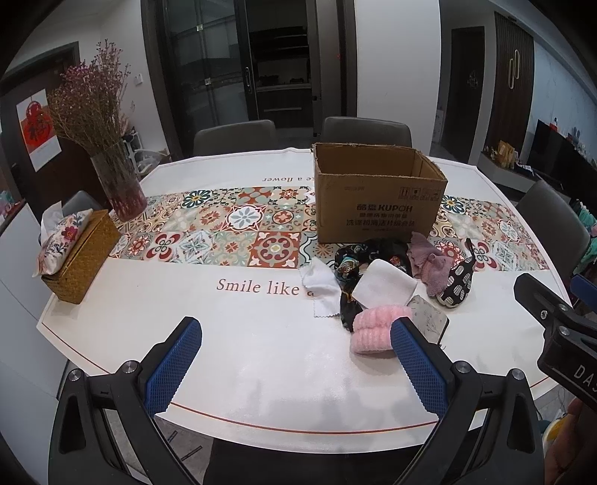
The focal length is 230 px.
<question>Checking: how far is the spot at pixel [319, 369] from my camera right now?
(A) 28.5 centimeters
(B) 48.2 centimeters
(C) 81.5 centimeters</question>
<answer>A</answer>
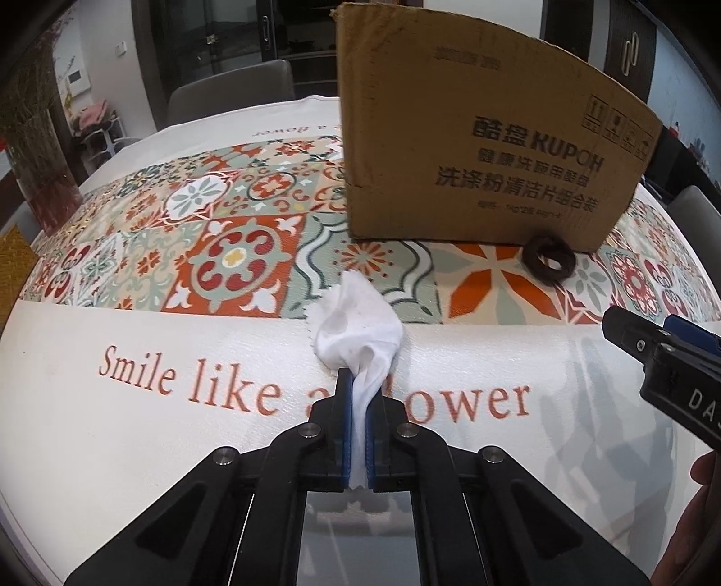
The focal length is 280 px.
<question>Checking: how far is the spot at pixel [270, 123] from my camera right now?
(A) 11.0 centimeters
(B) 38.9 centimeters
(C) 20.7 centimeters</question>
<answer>B</answer>
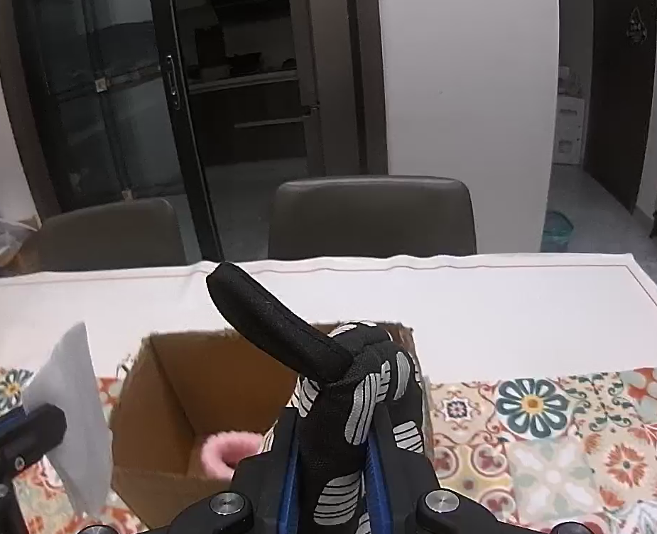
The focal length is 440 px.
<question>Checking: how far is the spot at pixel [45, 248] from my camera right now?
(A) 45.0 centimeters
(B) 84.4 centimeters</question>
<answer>B</answer>
